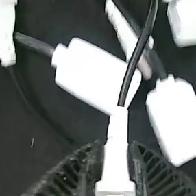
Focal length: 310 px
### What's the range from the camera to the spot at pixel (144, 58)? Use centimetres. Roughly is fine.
Around 20 centimetres

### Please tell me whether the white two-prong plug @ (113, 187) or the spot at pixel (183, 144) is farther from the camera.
The spot at pixel (183, 144)

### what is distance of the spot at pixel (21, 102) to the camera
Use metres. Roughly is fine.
Around 0.21 metres

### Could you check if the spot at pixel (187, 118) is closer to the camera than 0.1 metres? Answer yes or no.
No

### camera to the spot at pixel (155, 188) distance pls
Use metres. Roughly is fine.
Around 0.10 metres

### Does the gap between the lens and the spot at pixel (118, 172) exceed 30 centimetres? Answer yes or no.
No

